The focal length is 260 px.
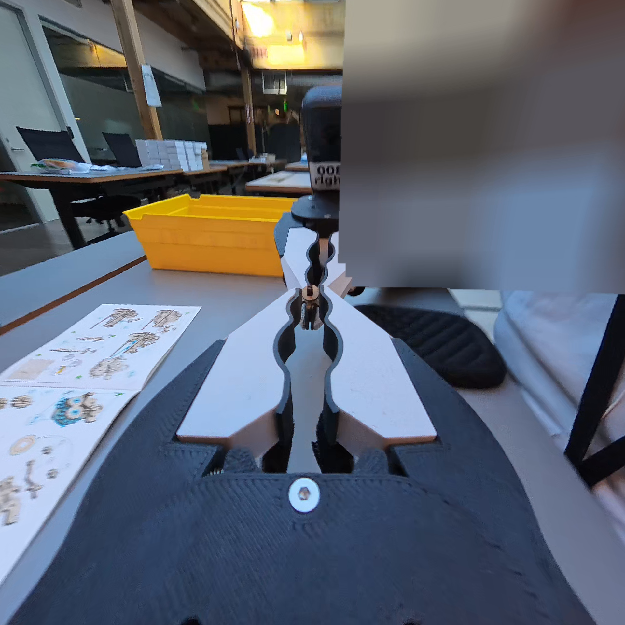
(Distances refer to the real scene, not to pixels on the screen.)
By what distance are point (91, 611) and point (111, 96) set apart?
6752mm

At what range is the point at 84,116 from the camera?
410.5 cm

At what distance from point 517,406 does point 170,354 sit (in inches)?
13.92

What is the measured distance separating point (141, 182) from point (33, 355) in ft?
8.341

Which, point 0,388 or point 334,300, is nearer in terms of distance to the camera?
point 334,300

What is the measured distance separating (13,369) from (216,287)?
0.795ft

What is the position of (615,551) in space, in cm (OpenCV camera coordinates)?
(17.9, 14.2, 15.5)

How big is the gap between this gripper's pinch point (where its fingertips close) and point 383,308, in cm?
22.3

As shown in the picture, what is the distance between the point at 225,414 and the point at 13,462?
235 millimetres

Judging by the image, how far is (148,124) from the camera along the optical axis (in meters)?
3.693

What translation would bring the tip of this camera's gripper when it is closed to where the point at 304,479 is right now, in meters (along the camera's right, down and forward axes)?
(-0.001, 0.048, -0.100)

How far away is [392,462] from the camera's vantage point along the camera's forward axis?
2.39 inches

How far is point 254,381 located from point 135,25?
5.197 metres

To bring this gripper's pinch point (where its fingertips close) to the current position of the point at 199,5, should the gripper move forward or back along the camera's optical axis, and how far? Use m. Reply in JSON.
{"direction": "forward", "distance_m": 4.057}

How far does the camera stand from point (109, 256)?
1.753 feet

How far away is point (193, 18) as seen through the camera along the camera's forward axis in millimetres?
4827

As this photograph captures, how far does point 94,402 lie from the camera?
0.747 feet

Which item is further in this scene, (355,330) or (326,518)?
(355,330)

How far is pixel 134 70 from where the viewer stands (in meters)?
3.374

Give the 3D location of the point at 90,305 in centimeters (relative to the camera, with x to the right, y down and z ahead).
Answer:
(-31.7, -1.0, 37.5)

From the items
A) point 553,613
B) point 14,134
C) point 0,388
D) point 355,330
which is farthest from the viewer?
point 14,134

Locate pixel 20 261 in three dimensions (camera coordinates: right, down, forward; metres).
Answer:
(-2.715, -0.471, 2.442)

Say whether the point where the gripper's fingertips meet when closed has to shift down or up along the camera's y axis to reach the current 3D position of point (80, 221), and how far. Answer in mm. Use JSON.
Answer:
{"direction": "up", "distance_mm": 1151}

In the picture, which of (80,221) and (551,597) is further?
(80,221)

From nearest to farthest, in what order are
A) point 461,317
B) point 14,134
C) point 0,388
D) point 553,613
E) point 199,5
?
point 553,613 → point 0,388 → point 461,317 → point 14,134 → point 199,5

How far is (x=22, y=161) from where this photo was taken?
336.4 centimetres

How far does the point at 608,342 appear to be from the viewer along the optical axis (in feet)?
0.622
